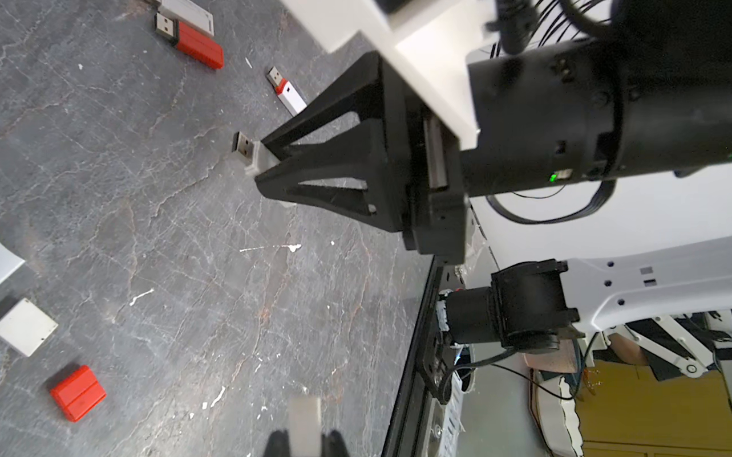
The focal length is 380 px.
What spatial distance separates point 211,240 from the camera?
23.9 centimetres

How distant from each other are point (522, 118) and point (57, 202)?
0.695ft

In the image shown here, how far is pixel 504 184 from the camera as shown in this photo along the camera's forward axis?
0.179m

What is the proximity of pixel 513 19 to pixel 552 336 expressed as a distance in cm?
36.1

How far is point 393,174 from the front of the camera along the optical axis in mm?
166

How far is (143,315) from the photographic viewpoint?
0.190 m

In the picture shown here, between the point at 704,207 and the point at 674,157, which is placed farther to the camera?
the point at 704,207

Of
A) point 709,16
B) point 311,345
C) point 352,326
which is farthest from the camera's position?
point 352,326

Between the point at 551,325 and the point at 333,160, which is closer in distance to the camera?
the point at 333,160

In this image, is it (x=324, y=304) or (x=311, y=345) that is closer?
(x=311, y=345)

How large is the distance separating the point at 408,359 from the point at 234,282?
24.2 cm

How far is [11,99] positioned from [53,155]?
0.094ft

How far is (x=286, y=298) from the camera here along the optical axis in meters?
0.288

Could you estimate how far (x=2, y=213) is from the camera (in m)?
0.144

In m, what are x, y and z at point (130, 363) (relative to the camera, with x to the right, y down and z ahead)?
(-0.121, 0.065, 0.179)

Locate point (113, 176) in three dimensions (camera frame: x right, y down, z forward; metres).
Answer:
(-0.139, -0.027, 0.191)

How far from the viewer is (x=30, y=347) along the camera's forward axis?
0.455ft

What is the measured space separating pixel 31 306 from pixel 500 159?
205mm

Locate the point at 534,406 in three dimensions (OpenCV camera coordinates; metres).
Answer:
(0.312, 0.318, 0.793)

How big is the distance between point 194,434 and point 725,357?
2.778ft

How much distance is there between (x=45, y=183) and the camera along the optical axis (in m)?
0.162

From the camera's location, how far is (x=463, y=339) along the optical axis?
0.498 meters

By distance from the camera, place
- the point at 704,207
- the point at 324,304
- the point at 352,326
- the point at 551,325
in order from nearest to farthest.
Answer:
the point at 324,304
the point at 352,326
the point at 551,325
the point at 704,207
